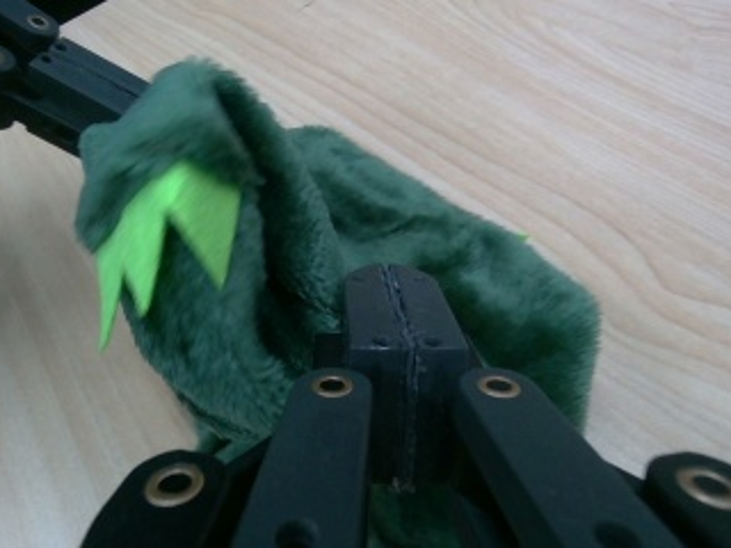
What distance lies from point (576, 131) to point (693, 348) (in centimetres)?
11.1

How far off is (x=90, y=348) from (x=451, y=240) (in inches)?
6.55

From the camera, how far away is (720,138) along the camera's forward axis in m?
0.215

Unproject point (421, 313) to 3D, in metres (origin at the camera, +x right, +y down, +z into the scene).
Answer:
(0.010, 0.007, 0.088)

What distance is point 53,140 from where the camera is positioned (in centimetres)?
13.6

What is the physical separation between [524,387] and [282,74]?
0.274m

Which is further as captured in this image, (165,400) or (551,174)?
(551,174)

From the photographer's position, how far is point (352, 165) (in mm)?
171

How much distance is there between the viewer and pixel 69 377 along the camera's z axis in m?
0.200

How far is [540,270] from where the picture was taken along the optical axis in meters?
0.120

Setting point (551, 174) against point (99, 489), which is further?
point (551, 174)

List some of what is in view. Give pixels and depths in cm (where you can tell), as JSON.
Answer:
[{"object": "spikes", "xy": [213, 222]}, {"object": "plush", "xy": [318, 229], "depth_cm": 11.2}]

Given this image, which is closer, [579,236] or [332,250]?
[332,250]

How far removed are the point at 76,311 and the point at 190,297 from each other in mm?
135

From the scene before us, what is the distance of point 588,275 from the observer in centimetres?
18.8

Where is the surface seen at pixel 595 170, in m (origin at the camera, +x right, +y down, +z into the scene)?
(0.098, -0.044, 0.216)

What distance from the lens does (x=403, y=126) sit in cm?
25.2

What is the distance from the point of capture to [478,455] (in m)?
0.062
